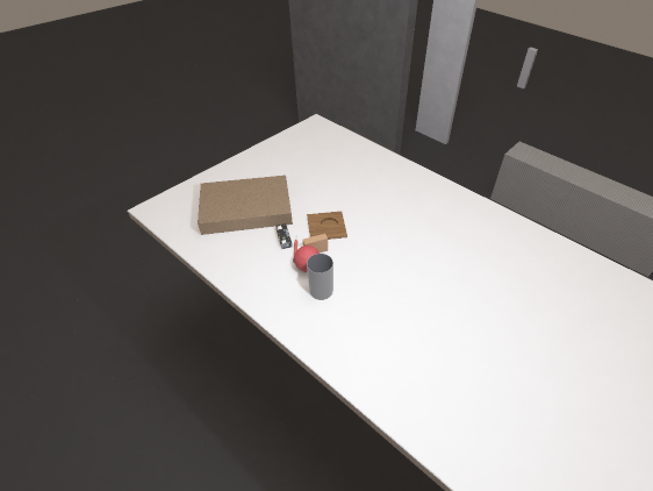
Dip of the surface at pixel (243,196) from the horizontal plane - 0°
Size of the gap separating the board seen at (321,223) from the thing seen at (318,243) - 1 inch
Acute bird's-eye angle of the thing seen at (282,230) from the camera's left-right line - 74°
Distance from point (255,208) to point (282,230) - 4 inches
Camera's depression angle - 46°
